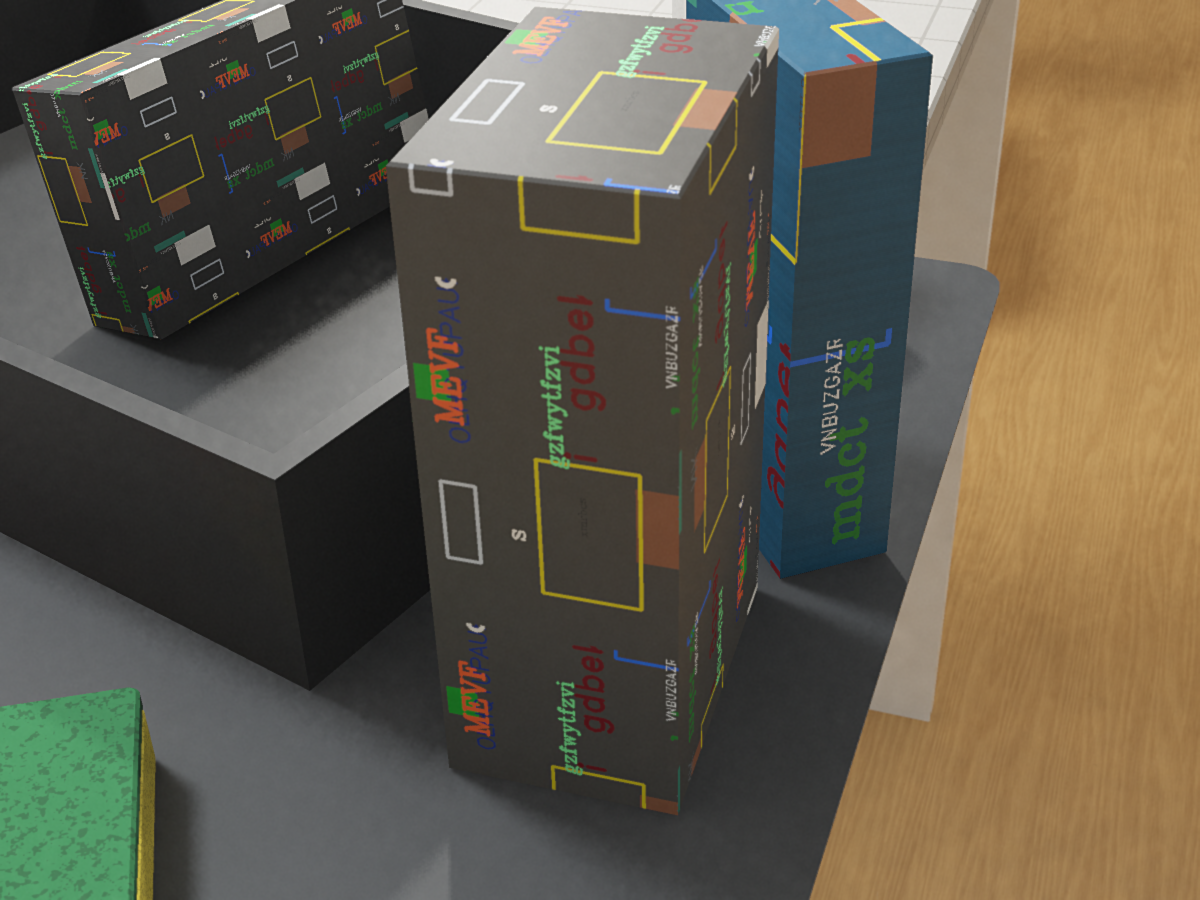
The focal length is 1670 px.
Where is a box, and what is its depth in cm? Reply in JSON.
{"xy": [591, 389], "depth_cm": 36.8}
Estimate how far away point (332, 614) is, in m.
0.48
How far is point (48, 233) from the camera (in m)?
0.71
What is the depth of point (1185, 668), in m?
1.45
